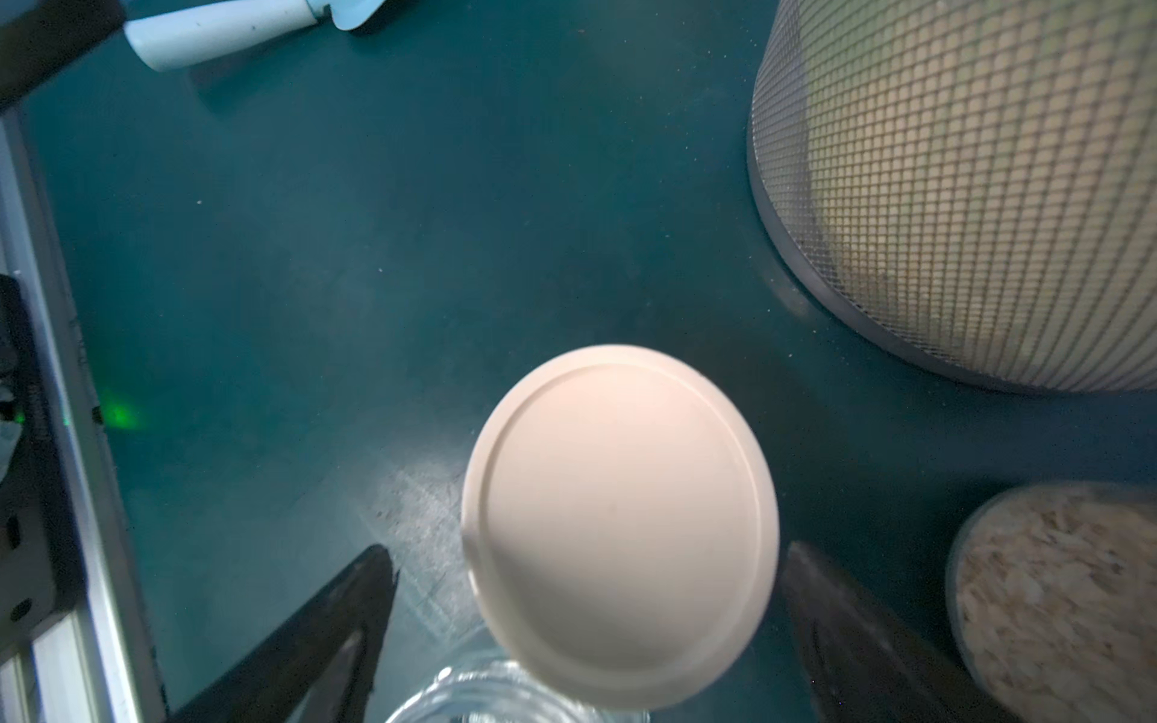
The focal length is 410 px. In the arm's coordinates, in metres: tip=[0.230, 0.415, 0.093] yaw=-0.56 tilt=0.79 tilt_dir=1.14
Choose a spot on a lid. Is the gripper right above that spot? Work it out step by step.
Lid: at (620, 518)
Going straight down, the gripper lands at: (585, 564)
Error right in the picture ~ 0.009 m
Error up in the picture ~ 0.010 m
Picture right, in the arm's axes = (cos(yaw), sin(yaw)) = (cos(-0.56), sin(-0.56)) = (0.847, -0.531)
Picture up, in the arm's axes = (-sin(yaw), cos(yaw)) = (0.531, 0.847)
Move = error right * picture right + error up * picture up = 0.009 * (0.847, -0.531) + 0.010 * (0.531, 0.847) = (0.013, 0.004) m
New position = tip + move = (0.230, 0.415) + (0.013, 0.004) = (0.243, 0.419) m
Length of the move = sqrt(0.013**2 + 0.004**2) = 0.014 m
Lined up (within 0.02 m)? 0.014 < 0.02, so yes
